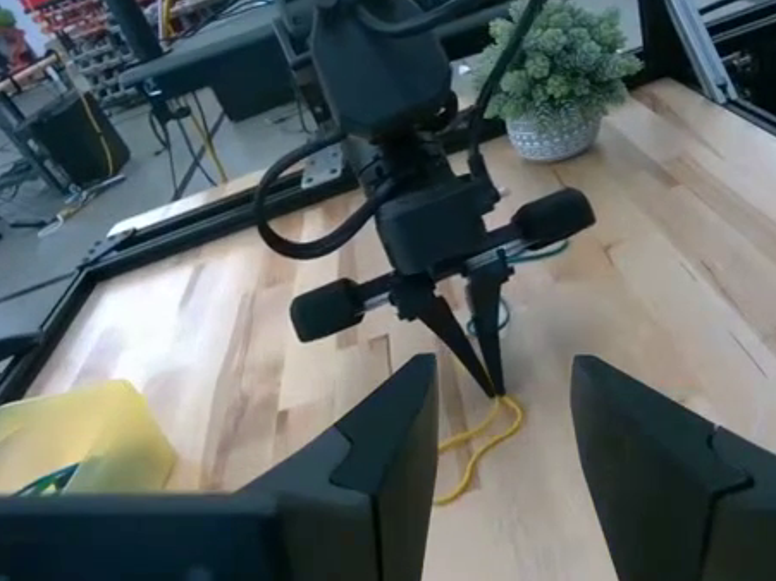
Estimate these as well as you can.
The lateral and vertical move bringing the gripper in line with the yellow bin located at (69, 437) is 28 cm left and 18 cm down.
Looking down the gripper's axis, the fingertips are behind the yellow bin by 23 cm.
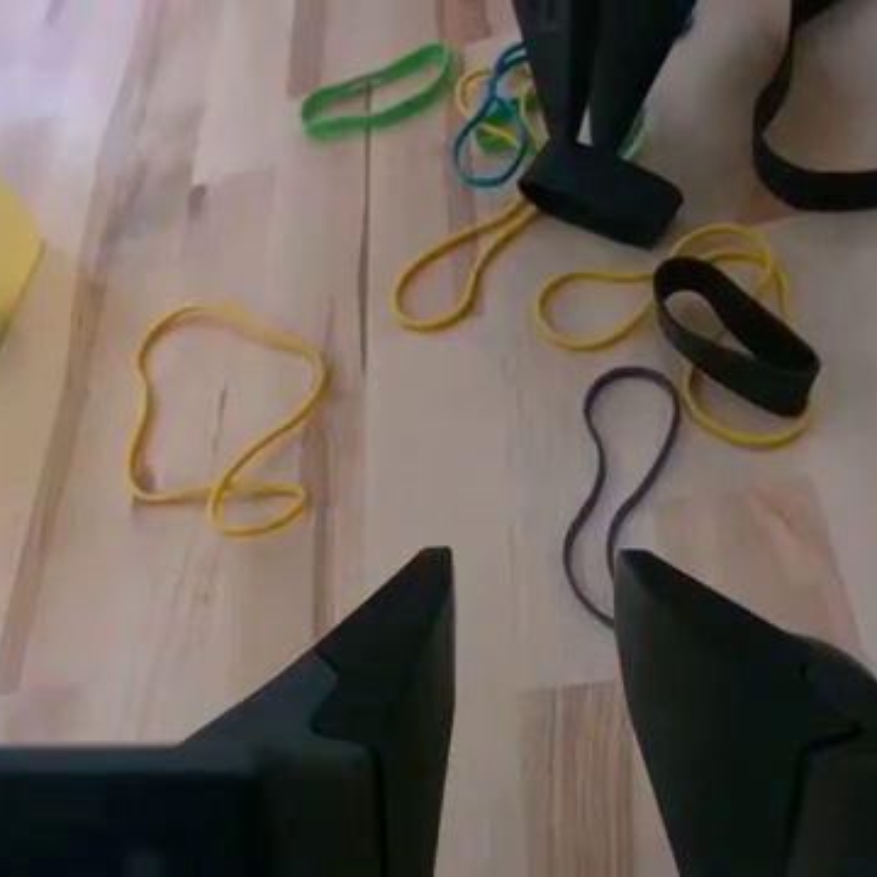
The lateral and vertical move bringing the gripper in line with the black strip located at (768, 376) is 7 cm right and 0 cm up.
Looking down the gripper's axis, the fingertips are behind the black strip located at (768, 376) by 11 cm.
